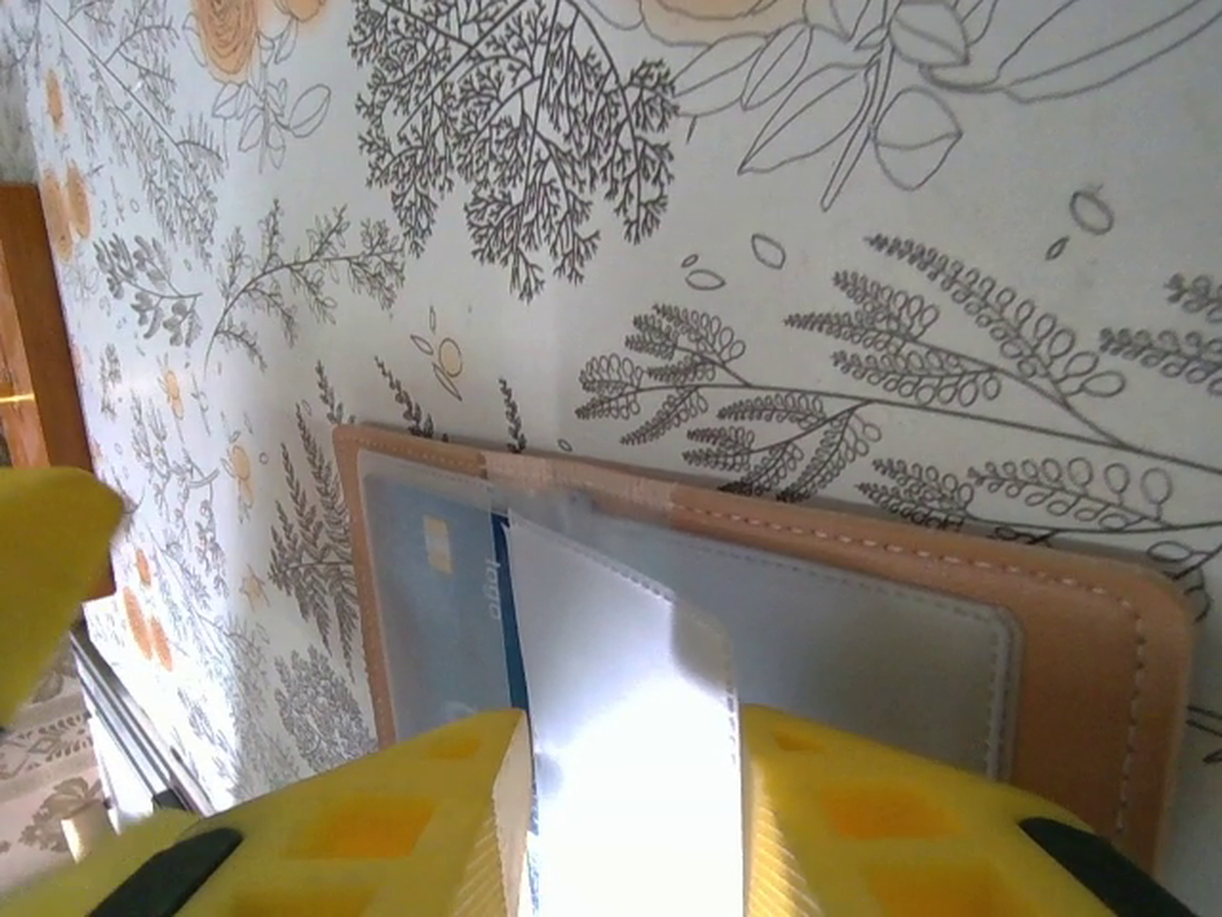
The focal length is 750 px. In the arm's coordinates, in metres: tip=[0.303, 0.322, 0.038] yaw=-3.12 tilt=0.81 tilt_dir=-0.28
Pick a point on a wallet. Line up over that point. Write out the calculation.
Wallet: at (1028, 667)
Spot straight below the gripper: (727, 679)
Offset right in the picture: about 0.038 m
Offset up in the picture: about 0.015 m
Picture right, in the arm's axes = (cos(yaw), sin(yaw)) = (cos(-3.12), sin(-3.12)) = (-1.000, -0.022)
Picture up, in the arm's axes = (-sin(yaw), cos(yaw)) = (0.022, -1.000)
Move = offset right * picture right + offset up * picture up = 0.038 * (-1.000, -0.022) + 0.015 * (0.022, -1.000) = (-0.038, -0.016) m
New position = tip + move = (0.303, 0.322) + (-0.038, -0.016) = (0.265, 0.306) m
Distance to move = sqrt((-0.038)^2 + (-0.016)^2) = 0.041 m
Lined up before moving (within 0.02 m)? 0.041 >= 0.02, so no
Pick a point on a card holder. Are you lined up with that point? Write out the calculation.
Card holder: at (1075, 644)
Spot straight below the gripper: (727, 679)
Offset right in the picture: about 0.042 m
Offset up in the picture: about 0.019 m
Picture right, in the arm's axes = (cos(yaw), sin(yaw)) = (cos(-3.12), sin(-3.12)) = (-1.000, -0.022)
Picture up, in the arm's axes = (-sin(yaw), cos(yaw)) = (0.022, -1.000)
Move = offset right * picture right + offset up * picture up = 0.042 * (-1.000, -0.022) + 0.019 * (0.022, -1.000) = (-0.042, -0.020) m
New position = tip + move = (0.303, 0.322) + (-0.042, -0.020) = (0.261, 0.302) m
Distance to move = sqrt((-0.042)^2 + (-0.020)^2) = 0.047 m
Lined up (within 0.02 m)? 0.047 >= 0.02, so no
